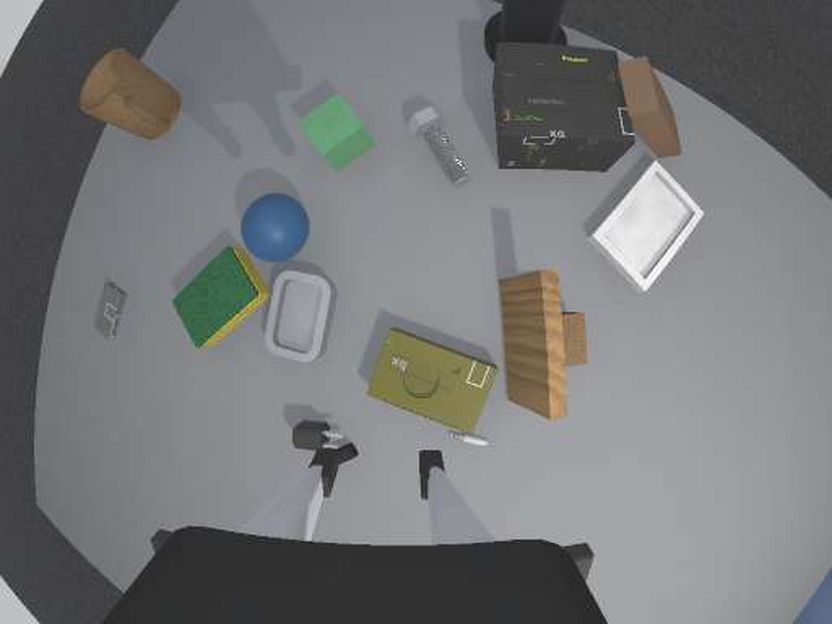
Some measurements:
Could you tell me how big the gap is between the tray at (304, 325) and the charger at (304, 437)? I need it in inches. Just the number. 2.4
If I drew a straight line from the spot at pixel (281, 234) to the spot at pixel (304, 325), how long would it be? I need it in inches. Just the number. 3.7
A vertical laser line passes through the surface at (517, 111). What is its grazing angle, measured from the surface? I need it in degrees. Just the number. 90
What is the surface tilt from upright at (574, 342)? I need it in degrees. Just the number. 90
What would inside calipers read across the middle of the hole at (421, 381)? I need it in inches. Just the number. 1.3
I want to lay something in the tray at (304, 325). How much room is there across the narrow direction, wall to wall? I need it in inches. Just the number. 1.7
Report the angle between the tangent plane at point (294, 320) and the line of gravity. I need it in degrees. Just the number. 90
